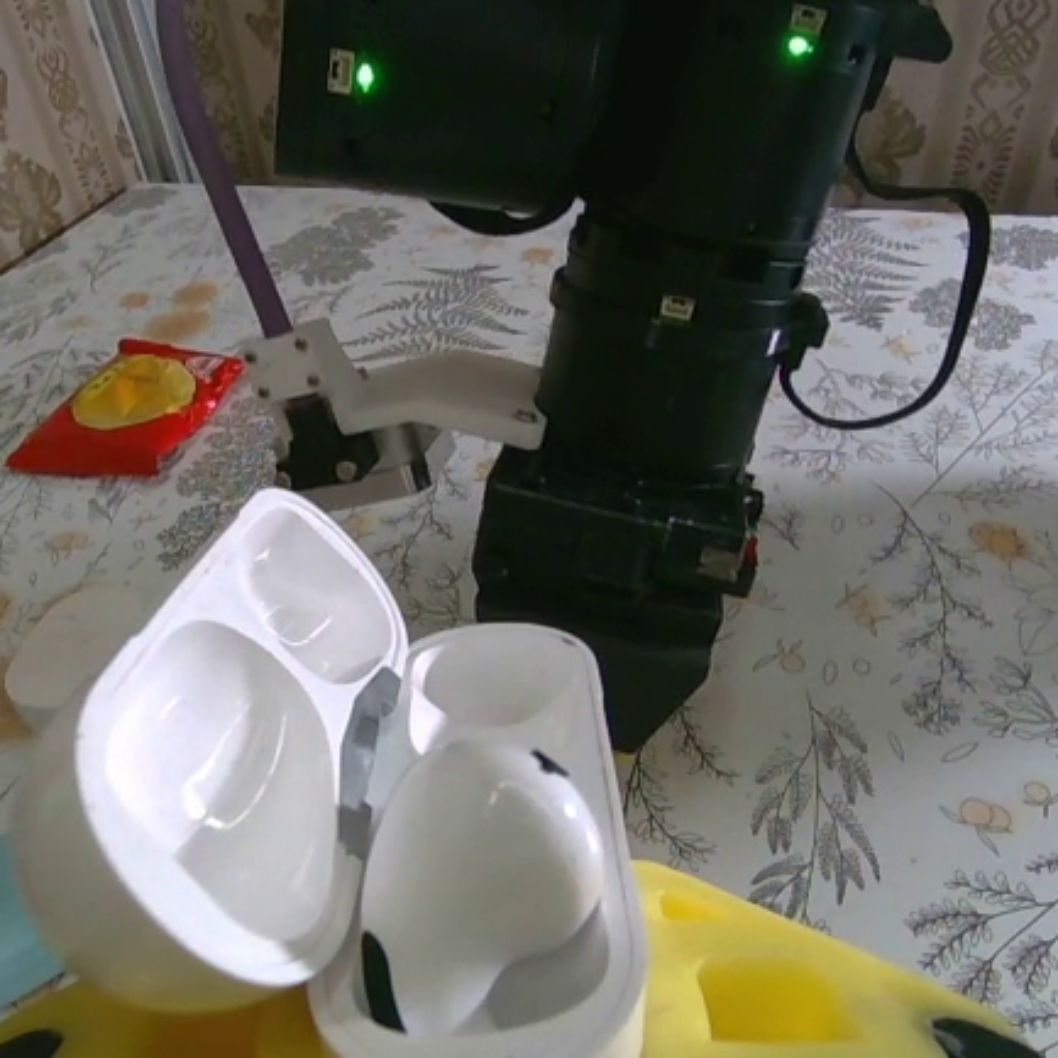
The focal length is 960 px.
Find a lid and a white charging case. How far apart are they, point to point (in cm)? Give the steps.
Lid: at (216, 753), depth: about 6.3 cm
White charging case: at (201, 802), depth: about 5.9 cm
Difference in the image plane: about 0.2 cm
Depth difference = 6.3 - 5.9 = 0.4 cm
Distance = sqrt(difference in the image plane^2 + depth difference^2) = sqrt(0.2^2 + 0.4^2) = 0.4 cm
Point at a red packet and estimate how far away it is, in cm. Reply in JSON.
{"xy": [157, 392], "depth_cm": 47.0}
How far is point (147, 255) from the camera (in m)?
0.646
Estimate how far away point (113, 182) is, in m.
0.753
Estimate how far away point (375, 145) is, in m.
0.183
